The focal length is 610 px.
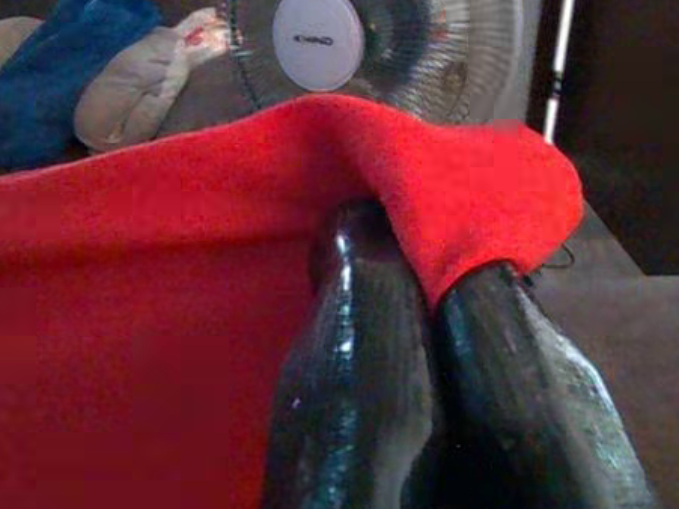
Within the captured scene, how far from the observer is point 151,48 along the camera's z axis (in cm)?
99.8

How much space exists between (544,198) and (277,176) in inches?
1.55

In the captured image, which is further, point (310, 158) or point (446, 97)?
point (446, 97)

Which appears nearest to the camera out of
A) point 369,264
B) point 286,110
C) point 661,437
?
point 369,264

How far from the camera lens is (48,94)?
0.959m

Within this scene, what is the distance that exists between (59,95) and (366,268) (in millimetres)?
1044

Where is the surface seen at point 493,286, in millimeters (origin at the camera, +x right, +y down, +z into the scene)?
(17, 3, 66)

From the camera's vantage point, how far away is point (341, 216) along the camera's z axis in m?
0.081

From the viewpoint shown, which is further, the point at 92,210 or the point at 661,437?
the point at 661,437

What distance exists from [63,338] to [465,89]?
541 millimetres

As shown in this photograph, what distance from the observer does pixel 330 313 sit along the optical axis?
0.061m

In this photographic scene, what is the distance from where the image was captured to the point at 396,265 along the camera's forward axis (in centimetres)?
6.8

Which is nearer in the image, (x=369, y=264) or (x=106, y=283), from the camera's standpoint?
(x=369, y=264)

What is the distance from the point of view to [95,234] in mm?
101

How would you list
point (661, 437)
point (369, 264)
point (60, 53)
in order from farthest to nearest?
1. point (60, 53)
2. point (661, 437)
3. point (369, 264)

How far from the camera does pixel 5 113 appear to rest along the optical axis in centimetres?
95.2

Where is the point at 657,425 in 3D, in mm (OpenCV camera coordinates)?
(208, 111, 410)

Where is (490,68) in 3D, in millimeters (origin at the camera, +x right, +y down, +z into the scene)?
(143, -177, 568)

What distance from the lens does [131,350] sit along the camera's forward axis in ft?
0.355

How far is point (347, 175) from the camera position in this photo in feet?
0.291

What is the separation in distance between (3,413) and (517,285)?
98mm

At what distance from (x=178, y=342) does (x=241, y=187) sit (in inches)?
1.22

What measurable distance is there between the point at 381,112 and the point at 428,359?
3.7cm
